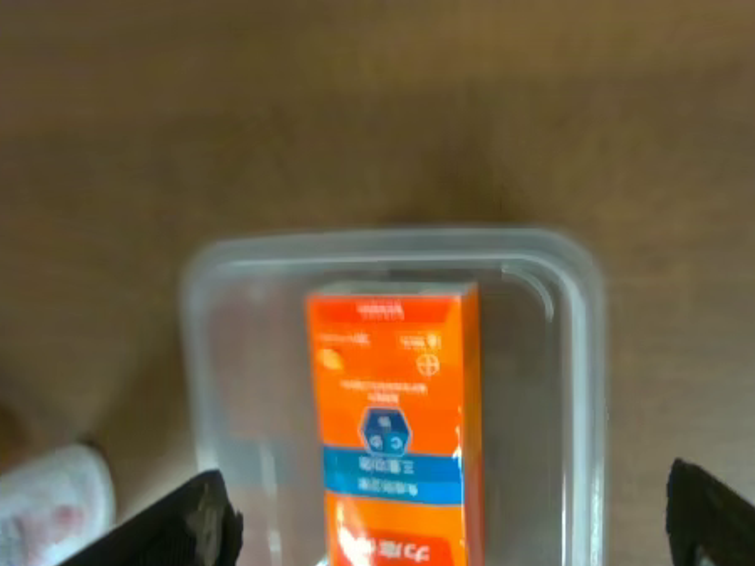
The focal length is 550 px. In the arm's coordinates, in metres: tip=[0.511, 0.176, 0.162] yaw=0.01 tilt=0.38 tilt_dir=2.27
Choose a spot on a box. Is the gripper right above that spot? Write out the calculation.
Box: pixel (391, 330)
Where the gripper would land: (516, 327)
Error right in the image ≈ -0.046 m
Error up in the image ≈ 0.004 m
Image right, in the arm's axes = (cos(yaw), sin(yaw)) = (cos(0.01), sin(0.01)) = (1.000, 0.010)
Image up, in the arm's axes = (-sin(yaw), cos(yaw)) = (-0.010, 1.000)
Move = error right · image right + error up · image up = -0.046 · (1.000, 0.010) + 0.004 · (-0.010, 1.000) = (-0.046, 0.004) m
Goal = tip + move = (0.511, 0.176) + (-0.046, 0.004) = (0.465, 0.180) m
Length of the move = √((-0.046)² + 0.004²) = 0.046 m
Lined up (within 0.02 m)? 0.046 ≥ 0.02, so no
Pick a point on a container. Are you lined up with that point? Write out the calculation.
Container: pixel (254, 276)
Where the gripper would land: (516, 327)
Error right in the image ≈ -0.139 m
Error up in the image ≈ 0.020 m
Image right, in the arm's axes = (cos(yaw), sin(yaw)) = (cos(0.01), sin(0.01)) = (1.000, 0.010)
Image up, in the arm's axes = (-sin(yaw), cos(yaw)) = (-0.010, 1.000)
Move = error right · image right + error up · image up = -0.139 · (1.000, 0.010) + 0.020 · (-0.010, 1.000) = (-0.139, 0.019) m
Goal = tip + move = (0.511, 0.176) + (-0.139, 0.019) = (0.372, 0.195) m
Length of the move = √((-0.139)² + 0.019²) = 0.140 m
Lined up (within 0.02 m)? 0.140 ≥ 0.02, so no
